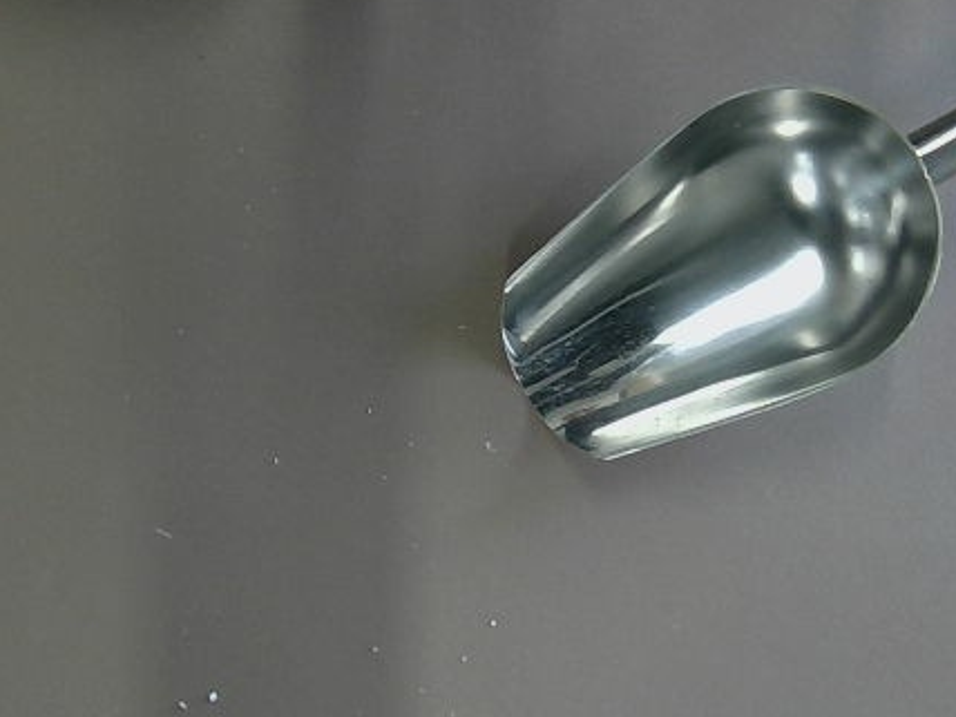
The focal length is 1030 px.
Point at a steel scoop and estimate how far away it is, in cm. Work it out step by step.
Position in the image: (724, 282)
Edge pixels: (781, 88), (926, 291)
Apparent span = sqrt((926 - 781)^2 + (291 - 88)^2) = 249 px
Actual span ≈ 8.0 cm
Depth = focal length * actual span / apparent span = 1030 * 8.0 / 249 = 33.1 cm
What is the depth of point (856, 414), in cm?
36.7
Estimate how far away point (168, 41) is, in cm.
36.2
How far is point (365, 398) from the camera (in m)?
0.364
